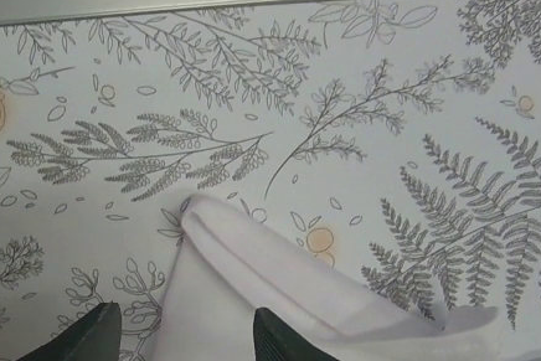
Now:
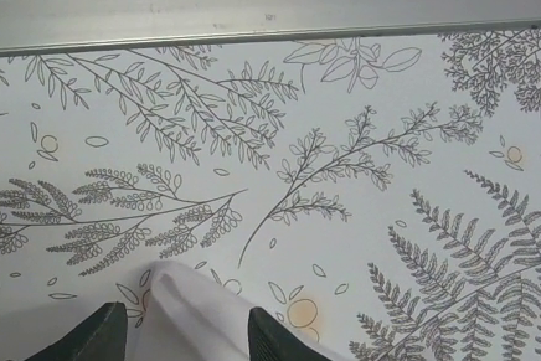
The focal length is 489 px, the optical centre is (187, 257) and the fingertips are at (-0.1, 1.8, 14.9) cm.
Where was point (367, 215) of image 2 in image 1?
[381, 156]
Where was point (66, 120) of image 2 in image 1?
[121, 73]
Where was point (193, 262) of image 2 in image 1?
[225, 193]
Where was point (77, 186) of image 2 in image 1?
[130, 127]
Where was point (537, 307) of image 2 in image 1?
out of view
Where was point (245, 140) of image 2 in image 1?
[272, 90]
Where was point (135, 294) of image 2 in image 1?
[177, 218]
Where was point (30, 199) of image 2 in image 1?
[92, 137]
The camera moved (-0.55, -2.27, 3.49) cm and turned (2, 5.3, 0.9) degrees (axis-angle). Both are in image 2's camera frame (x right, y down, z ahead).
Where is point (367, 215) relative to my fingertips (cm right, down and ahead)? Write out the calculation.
Match in image 1: (381, 156)
Lens distortion: small
Corrected for the turn = (381, 156) rotated by (-2, -5.3, -0.9) degrees = (328, 174)
Disparity in y = 174 - 215 = -41 px
Pixels from centre = 174 - 257 = -83 px
Depth = (focal length × move down - pixels from centre × move ahead) / disparity = (489 × (-2.27) - (-83) × 3.49) / (-41) = (-1110.03 - (-289.67)) / (-41) = -820.36 / (-41) = 20.0 cm
Right of the camera = (x - centre x) × depth / focal length = (367 - 187) × 20.0 / 489 = 7.4 cm
Down from the camera = (y - centre y) × depth / focal length = (215 - 257) × 20.0 / 489 = -1.7 cm
Offset = (right, down, depth) - fingertips = (7.4, -1.7, 20.0) - (-0.1, 1.8, 14.9) = (7.5, -3.5, 5.1) cm
Between the fingers? no
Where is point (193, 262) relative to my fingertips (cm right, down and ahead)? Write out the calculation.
Match in image 1: (225, 193)
Lens distortion: small
Corrected for the turn = (225, 193) rotated by (-2, -5.3, -0.9) degrees = (179, 210)
Disparity in y = 210 - 262 = -52 px
Pixels from centre = 210 - 257 = -47 px
Depth = (focal length × move down - pixels from centre × move ahead) / disparity = (489 × (-2.27) - (-47) × 3.49) / (-52) = (-1110.03 - (-164.03)) / (-52) = -946 / (-52) = 18.2 cm
Right of the camera = (x - centre x) × depth / focal length = (193 - 187) × 18.2 / 489 = 0.2 cm
Down from the camera = (y - centre y) × depth / focal length = (262 - 257) × 18.2 / 489 = 0.2 cm
Offset = (right, down, depth) - fingertips = (0.2, 0.2, 18.2) - (-0.1, 1.8, 14.9) = (0.3, -1.6, 3.3) cm
Between the fingers? no
